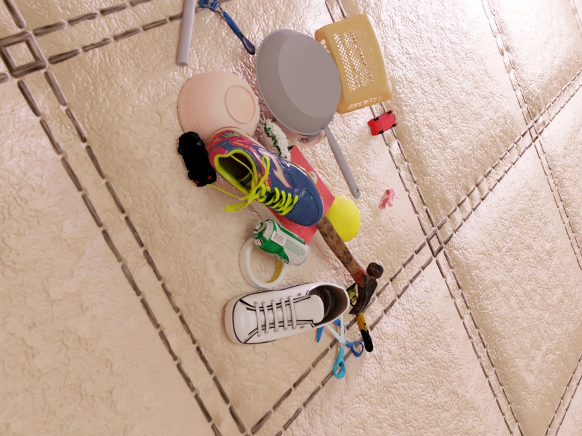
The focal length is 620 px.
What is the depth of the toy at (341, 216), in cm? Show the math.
Edges: (333, 199), (356, 235)
Physical size across the line of sight ≈ 8.4 cm
Size in the image = √((356 - 333)² + (235 - 199)²) = 43 px
Depth = focal length × physical size / size in the image = 620 × 8.4 / 43 = 121.1 cm
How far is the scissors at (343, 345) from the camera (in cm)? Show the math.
Edges: (338, 318), (345, 375)
Physical size across the line of sight ≈ 11.2 cm
Size in the image = √((345 - 338)² + (375 - 318)²) = 57 px
Depth = focal length × physical size / size in the image = 620 × 11.2 / 57 = 121.8 cm
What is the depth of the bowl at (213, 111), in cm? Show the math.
Edges: (177, 107), (260, 107)
Physical size across the line of sight ≈ 14.0 cm
Size in the image = 260 - 177 = 83 px
Depth = focal length × physical size / size in the image = 620 × 14.0 / 83 = 104.6 cm
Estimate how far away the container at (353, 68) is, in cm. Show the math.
Edges: (341, 20), (366, 106)
Physical size across the line of sight ≈ 18.7 cm
Size in the image = √((366 - 341)² + (106 - 20)²) = 90 px
Depth = focal length × physical size / size in the image = 620 × 18.7 / 90 = 128.8 cm
